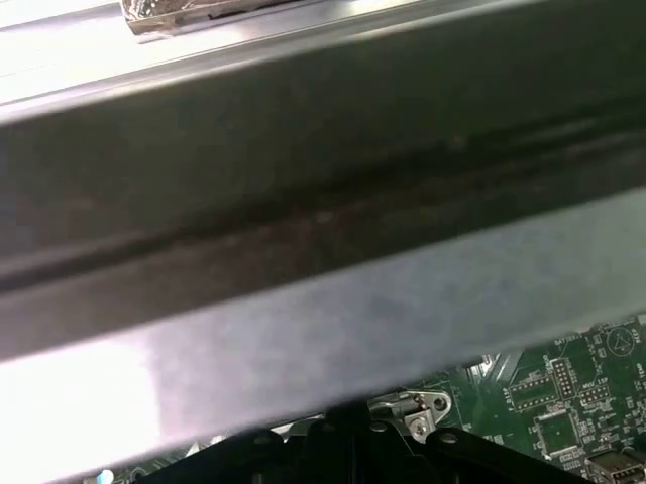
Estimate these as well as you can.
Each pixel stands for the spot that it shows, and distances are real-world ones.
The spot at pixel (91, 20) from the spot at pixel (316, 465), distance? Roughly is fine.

It's about 23 cm.

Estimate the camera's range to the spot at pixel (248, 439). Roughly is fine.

About 11 cm.

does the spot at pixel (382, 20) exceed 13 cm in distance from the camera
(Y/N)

Y.

